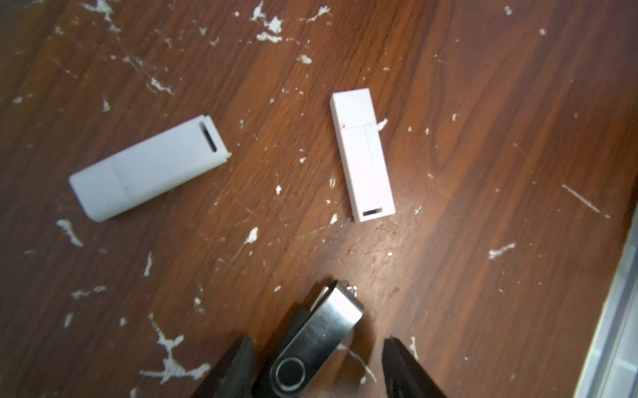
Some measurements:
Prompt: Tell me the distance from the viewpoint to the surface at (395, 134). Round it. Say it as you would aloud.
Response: four inches

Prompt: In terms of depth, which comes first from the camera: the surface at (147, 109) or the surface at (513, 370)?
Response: the surface at (147, 109)

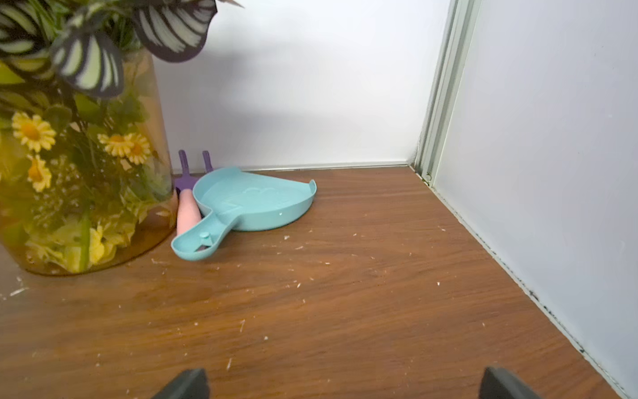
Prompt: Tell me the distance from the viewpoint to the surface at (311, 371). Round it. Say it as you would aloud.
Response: eight inches

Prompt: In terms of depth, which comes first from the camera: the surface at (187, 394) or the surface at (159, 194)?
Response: the surface at (187, 394)

